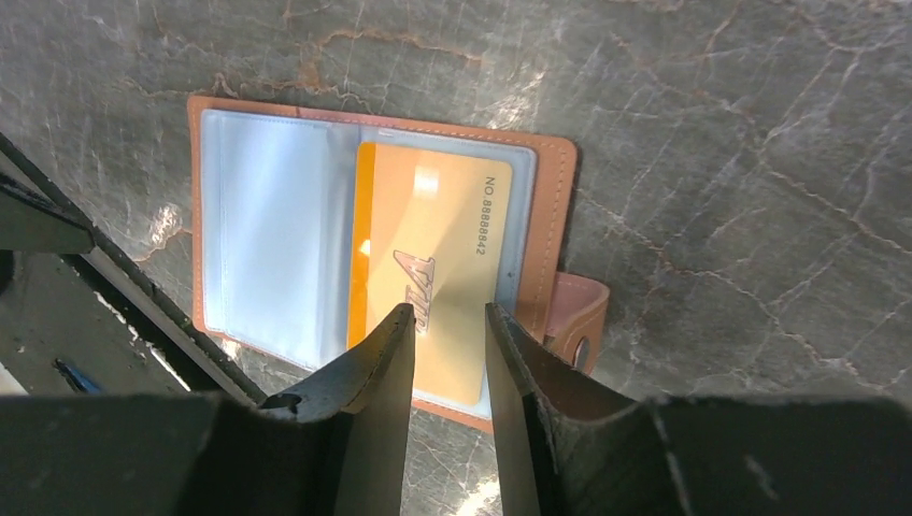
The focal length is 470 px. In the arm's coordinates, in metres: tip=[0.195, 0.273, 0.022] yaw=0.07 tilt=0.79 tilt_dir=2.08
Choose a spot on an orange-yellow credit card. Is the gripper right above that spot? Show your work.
Orange-yellow credit card: at (431, 247)
Where the gripper would land: (458, 307)
Offset right in the image ≈ -0.010 m
Offset up in the image ≈ 0.020 m
Image right, in the arm's axes = (cos(yaw), sin(yaw)) = (cos(0.07), sin(0.07)) = (0.998, 0.070)
Image up, in the arm's axes = (-sin(yaw), cos(yaw)) = (-0.070, 0.998)
Move = offset right × image right + offset up × image up = -0.010 × (0.998, 0.070) + 0.020 × (-0.070, 0.998) = (-0.011, 0.019) m
New position = tip + move = (0.195, 0.273) + (-0.011, 0.019) = (0.184, 0.292) m
Length of the move = √((-0.011)² + 0.019²) = 0.022 m
Lined up (within 0.02 m)? 0.022 ≥ 0.02, so no
